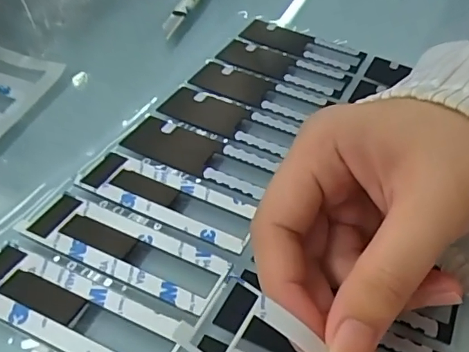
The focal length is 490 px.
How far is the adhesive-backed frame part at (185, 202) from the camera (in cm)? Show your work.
Endpoints: (90, 168), (249, 235)
Real size ~ 8.1 cm
Size in the image = sqrt((249 - 90)**2 + (235 - 168)**2) = 173 px
Distance from the camera = focal length * real size / size in the image = 490 * 8.1 / 173 = 22.9 cm
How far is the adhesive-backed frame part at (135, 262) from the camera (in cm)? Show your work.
Endpoints: (23, 221), (207, 305)
Real size ~ 8.5 cm
Size in the image = sqrt((207 - 23)**2 + (305 - 221)**2) = 202 px
Distance from the camera = focal length * real size / size in the image = 490 * 8.5 / 202 = 20.6 cm
